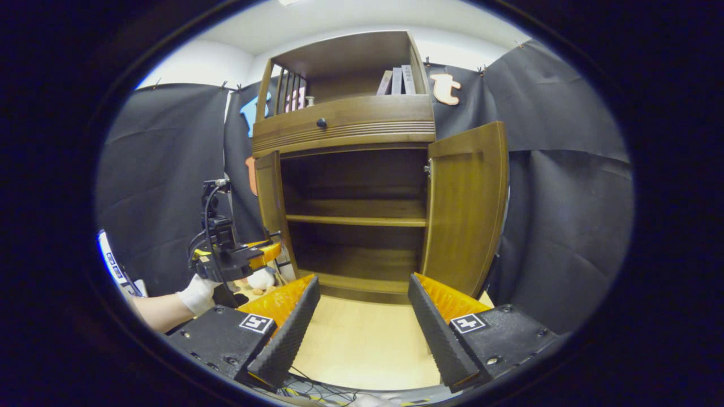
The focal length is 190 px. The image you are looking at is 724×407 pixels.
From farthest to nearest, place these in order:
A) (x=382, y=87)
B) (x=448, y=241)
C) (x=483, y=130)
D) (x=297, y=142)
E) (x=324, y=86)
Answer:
(x=324, y=86) > (x=382, y=87) > (x=297, y=142) > (x=448, y=241) > (x=483, y=130)

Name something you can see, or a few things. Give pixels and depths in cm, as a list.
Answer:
- wooden shoe cabinet [344,121]: 42.0 cm
- pale floor [362,345]: 39.4 cm
- drawer knob [322,122]: 41.9 cm

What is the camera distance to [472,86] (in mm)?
757

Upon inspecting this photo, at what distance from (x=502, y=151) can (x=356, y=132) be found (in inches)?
14.52

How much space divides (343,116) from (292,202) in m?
0.477

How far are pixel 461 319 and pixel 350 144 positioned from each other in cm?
45.2

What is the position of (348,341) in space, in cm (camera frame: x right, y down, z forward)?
(-4.6, 46.7, 40.9)

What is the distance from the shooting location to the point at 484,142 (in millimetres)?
149

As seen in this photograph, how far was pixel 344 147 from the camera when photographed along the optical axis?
0.443 meters

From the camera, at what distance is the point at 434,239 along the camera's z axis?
398 mm

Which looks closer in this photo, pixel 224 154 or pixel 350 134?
pixel 350 134

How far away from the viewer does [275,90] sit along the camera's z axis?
0.841 metres

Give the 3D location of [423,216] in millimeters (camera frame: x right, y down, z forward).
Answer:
(173, 27, 499)

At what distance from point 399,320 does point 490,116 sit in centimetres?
131.2

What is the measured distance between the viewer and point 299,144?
0.462m

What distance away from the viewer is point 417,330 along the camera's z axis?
434 mm

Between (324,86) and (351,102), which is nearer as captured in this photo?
(351,102)

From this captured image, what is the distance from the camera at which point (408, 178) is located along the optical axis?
2.532ft
